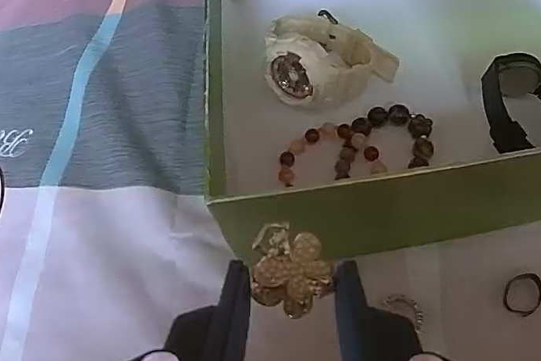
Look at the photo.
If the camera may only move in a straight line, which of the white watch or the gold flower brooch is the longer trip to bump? the white watch
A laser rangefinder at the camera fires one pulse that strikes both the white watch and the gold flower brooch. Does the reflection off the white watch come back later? yes
